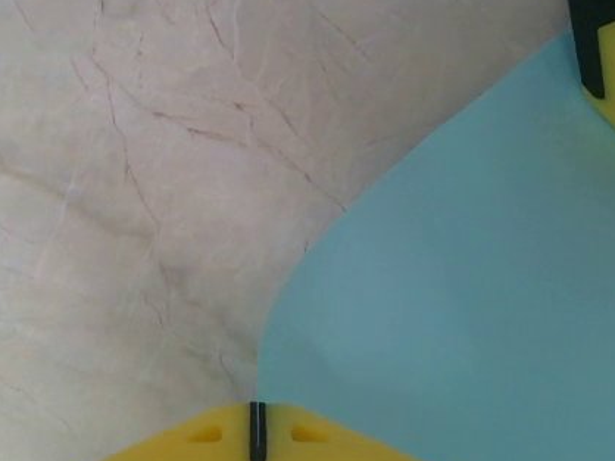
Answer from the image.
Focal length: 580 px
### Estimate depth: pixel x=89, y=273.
about 11.9 centimeters

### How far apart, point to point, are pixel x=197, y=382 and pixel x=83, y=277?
about 3.3 centimeters

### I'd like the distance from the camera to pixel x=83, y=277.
about 11.9 centimeters

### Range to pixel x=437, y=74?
about 14.5 centimeters

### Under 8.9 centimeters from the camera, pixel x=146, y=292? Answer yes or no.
no

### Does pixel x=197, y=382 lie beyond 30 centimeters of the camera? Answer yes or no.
no

